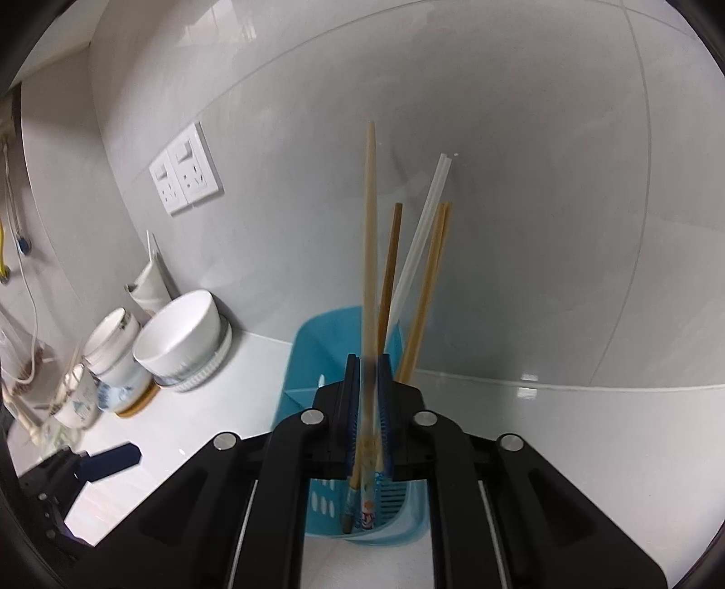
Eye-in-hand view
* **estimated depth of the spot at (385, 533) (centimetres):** 9.0
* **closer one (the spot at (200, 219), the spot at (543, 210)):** spot at (543, 210)
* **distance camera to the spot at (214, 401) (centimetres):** 34.0
